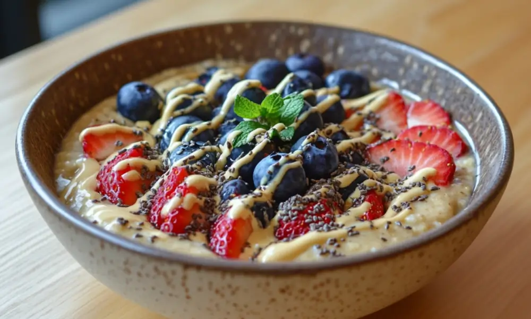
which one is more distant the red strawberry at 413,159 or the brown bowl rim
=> red strawberry
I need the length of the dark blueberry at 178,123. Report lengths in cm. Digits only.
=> 1.8
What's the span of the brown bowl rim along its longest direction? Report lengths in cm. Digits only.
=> 13.7
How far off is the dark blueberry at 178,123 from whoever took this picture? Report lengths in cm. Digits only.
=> 31.4
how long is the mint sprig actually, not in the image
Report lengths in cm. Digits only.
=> 2.5
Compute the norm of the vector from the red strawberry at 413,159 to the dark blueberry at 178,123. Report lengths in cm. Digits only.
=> 8.3
